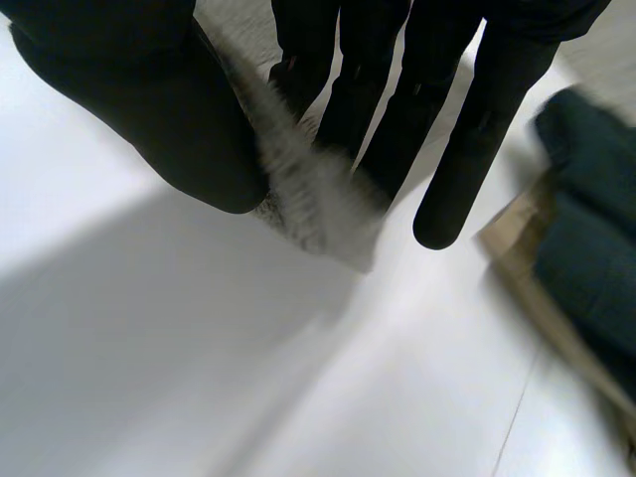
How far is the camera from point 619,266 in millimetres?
202

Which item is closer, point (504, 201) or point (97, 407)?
point (97, 407)

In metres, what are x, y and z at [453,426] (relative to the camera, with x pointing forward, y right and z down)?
(0.218, 0.078, 0.108)

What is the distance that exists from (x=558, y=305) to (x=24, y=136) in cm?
27.4

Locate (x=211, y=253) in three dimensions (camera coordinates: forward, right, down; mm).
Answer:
(184, -48, 9)

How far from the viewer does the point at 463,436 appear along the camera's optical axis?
21.9 centimetres

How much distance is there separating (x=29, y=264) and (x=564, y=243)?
25.3 cm

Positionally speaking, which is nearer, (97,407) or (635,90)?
(97,407)

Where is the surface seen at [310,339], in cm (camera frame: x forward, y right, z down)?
(19.5, -0.2, 5.2)

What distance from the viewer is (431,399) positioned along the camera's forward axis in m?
0.216

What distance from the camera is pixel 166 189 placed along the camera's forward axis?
7.16 inches

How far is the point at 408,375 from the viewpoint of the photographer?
0.700 ft

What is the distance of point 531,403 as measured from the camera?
24.4cm

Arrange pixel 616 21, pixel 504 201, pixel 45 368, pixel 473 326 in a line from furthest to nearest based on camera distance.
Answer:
pixel 616 21, pixel 504 201, pixel 473 326, pixel 45 368

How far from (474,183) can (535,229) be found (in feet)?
0.577

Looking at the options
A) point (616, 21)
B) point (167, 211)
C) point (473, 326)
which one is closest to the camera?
point (167, 211)

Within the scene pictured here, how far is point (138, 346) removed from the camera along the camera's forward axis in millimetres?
164

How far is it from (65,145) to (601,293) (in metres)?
0.265

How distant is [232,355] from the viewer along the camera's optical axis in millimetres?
179

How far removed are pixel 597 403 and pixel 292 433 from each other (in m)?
0.225

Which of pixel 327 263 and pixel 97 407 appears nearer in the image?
pixel 97 407

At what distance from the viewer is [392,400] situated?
8.12 inches
